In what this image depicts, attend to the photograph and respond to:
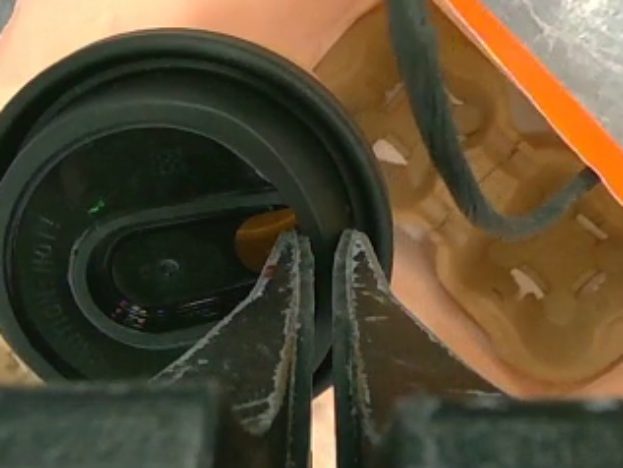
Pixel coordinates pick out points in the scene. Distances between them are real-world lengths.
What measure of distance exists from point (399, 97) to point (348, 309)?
34.3 centimetres

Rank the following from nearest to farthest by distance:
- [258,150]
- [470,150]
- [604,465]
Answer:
[604,465] < [258,150] < [470,150]

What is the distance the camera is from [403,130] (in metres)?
0.437

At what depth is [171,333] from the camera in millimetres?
159

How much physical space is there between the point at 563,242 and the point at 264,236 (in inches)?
11.84

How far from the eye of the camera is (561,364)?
39.5cm

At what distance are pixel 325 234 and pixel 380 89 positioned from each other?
1.004 ft

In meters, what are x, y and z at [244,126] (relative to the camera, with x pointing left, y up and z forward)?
(0.012, 0.019, 0.139)

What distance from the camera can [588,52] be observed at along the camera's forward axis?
1.331 feet

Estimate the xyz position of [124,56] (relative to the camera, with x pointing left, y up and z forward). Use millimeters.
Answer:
(36, 34, 146)

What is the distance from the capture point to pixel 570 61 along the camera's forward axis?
0.409 m

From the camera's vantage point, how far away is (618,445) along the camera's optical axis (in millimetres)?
33

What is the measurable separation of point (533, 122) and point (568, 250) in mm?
79

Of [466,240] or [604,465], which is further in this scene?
[466,240]

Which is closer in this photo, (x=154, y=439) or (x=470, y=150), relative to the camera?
(x=154, y=439)

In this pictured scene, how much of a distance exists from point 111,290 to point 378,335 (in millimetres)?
78

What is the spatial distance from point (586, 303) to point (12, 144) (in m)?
0.328

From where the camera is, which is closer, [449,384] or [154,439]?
[154,439]

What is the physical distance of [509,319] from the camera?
409mm

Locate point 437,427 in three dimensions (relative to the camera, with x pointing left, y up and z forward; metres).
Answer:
(-0.005, -0.008, 0.034)

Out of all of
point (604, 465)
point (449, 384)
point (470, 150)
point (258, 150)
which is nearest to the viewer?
point (604, 465)

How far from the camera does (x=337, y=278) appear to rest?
0.396 feet

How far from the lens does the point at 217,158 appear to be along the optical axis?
0.148 metres
